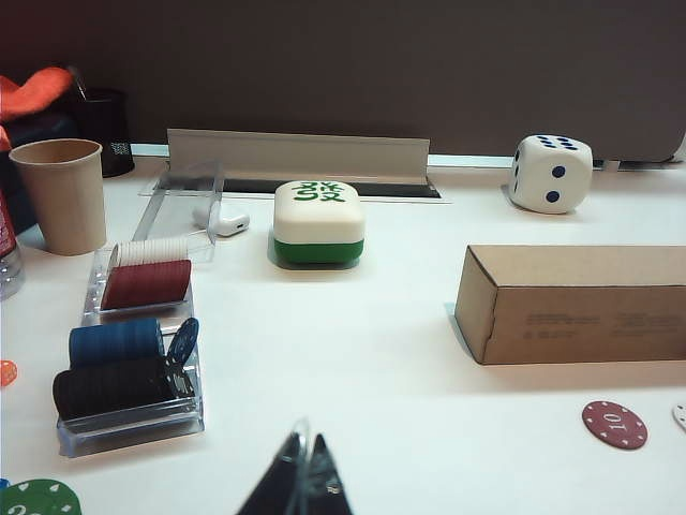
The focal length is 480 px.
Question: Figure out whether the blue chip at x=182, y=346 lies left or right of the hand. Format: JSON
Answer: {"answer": "left"}

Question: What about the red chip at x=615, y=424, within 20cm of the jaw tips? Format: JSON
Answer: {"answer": false}

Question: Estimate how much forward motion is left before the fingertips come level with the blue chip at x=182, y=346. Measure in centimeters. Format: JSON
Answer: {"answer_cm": 17.5}

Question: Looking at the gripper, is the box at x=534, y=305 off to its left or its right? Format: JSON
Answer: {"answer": "right"}

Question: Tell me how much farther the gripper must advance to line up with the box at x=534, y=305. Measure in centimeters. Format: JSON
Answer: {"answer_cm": 21.5}

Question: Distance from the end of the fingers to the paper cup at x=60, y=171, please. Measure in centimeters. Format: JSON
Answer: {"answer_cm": 41.5}

